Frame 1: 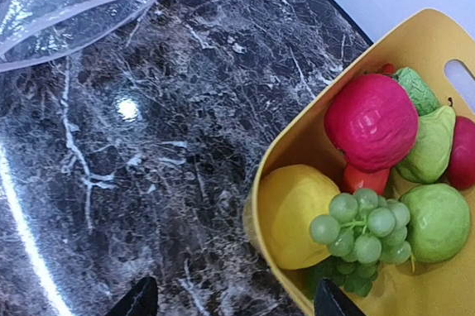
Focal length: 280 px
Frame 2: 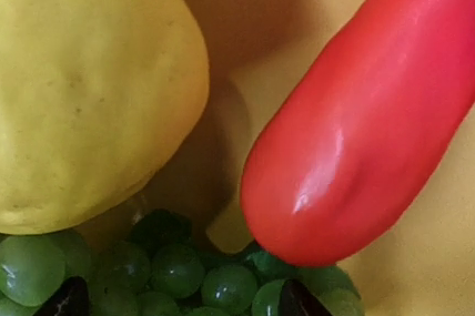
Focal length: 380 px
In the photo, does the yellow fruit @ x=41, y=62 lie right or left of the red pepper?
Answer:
left
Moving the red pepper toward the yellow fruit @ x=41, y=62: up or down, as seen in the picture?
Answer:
up
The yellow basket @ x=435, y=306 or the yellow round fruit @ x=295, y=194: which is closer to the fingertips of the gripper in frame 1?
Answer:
yellow round fruit
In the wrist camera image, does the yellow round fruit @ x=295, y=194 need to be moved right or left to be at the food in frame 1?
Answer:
right
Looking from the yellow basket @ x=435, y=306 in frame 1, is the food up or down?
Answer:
up
